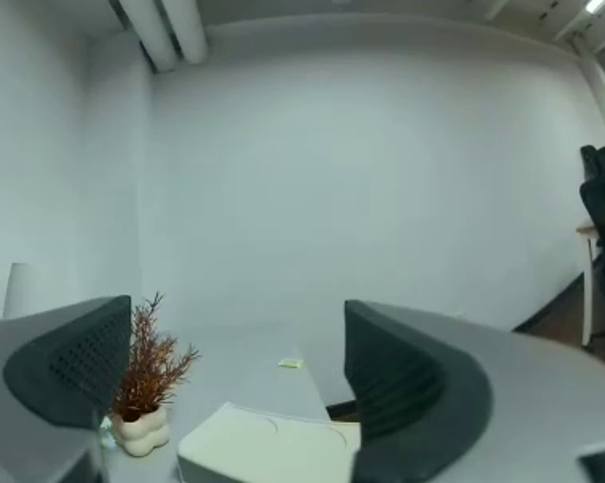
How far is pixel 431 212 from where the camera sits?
142.8 centimetres

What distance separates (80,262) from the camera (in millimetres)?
890

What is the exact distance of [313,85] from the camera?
1.310 m

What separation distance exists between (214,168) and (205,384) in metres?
1.055

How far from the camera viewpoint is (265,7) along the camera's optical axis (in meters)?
1.138

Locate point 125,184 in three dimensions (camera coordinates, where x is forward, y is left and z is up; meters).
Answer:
(0.935, 0.856, 0.253)

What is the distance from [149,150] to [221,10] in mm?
1125

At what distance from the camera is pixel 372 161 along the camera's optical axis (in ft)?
4.487

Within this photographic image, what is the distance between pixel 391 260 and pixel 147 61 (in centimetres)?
195.7

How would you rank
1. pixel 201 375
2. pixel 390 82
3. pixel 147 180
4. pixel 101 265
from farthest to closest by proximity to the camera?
pixel 390 82 → pixel 147 180 → pixel 101 265 → pixel 201 375

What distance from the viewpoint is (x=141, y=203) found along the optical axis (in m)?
0.984

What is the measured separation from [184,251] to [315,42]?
160.9 centimetres

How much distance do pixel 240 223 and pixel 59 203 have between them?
0.938 meters

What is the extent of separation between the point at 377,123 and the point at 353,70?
0.399 meters

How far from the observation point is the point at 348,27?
1.352m

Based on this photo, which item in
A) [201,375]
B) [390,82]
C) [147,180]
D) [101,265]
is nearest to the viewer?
[201,375]

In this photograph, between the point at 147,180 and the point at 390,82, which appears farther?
the point at 390,82

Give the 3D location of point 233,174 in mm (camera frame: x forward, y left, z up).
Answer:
(1242, 369, 364)

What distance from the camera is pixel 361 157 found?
4.454ft

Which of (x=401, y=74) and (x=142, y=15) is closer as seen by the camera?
(x=142, y=15)

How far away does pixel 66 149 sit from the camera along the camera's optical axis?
2.501ft

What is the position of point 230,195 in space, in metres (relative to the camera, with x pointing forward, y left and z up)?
(1.242, 0.383, 0.245)
